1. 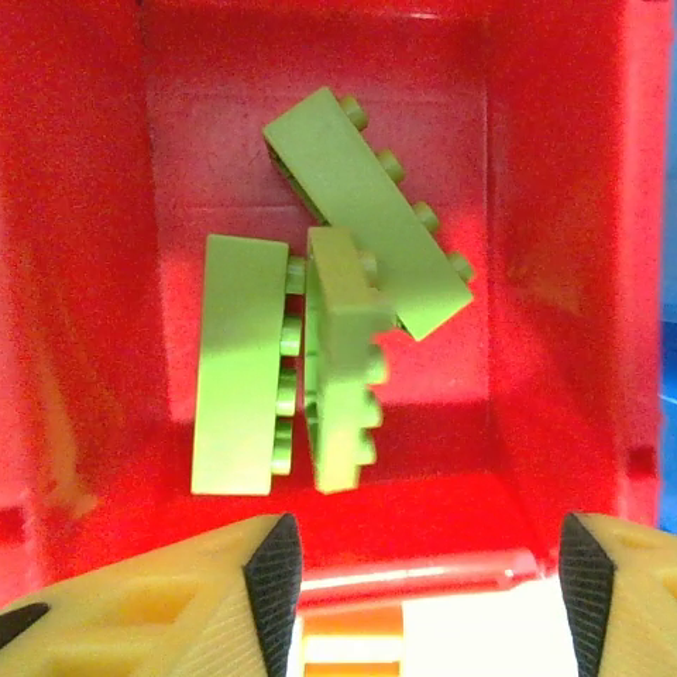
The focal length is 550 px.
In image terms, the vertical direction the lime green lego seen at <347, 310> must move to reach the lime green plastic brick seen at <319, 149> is up.
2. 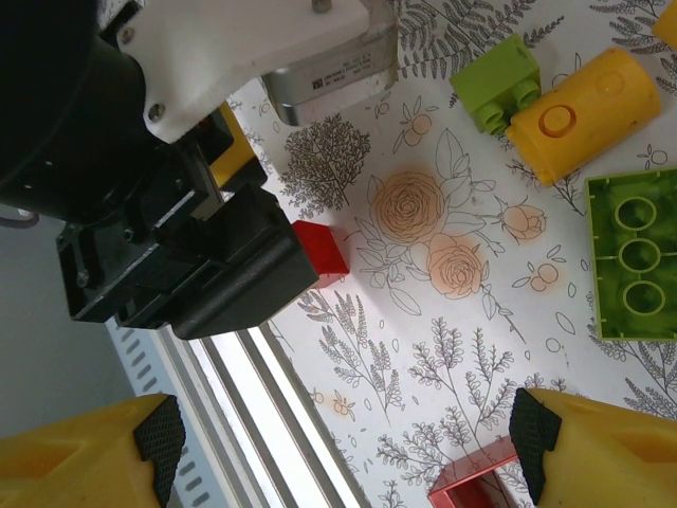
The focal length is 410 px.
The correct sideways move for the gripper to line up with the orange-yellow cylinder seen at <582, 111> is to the right.
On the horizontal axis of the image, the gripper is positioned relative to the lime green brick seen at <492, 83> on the left.
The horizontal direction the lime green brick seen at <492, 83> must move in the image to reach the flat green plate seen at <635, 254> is right.
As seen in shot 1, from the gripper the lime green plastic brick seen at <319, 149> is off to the left.
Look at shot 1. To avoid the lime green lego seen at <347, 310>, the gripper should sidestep right.
